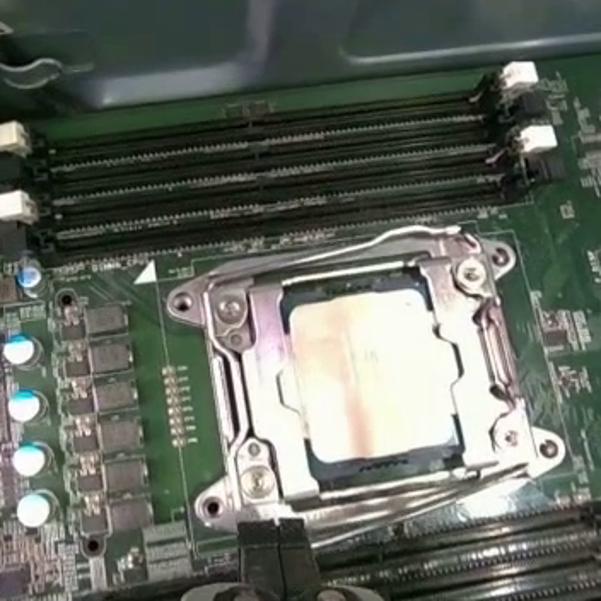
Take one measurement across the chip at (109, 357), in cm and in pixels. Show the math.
Physical size ≈ 1.1 cm
Edges: (89, 360), (130, 356)
Apparent size = sqrt((130 - 89)^2 + (360 - 356)^2) = 41 px
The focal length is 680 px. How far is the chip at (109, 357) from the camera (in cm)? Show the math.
Distance from the camera = focal length * physical size / apparent size = 680 * 1.1 / 41 = 18.2 cm
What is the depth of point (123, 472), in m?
0.173
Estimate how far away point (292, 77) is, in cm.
20.6
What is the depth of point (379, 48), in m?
0.200
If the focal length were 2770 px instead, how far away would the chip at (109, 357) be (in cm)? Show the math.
Distance from the camera = focal length * physical size / apparent size = 2770 * 1.1 / 41 = 74.3 cm
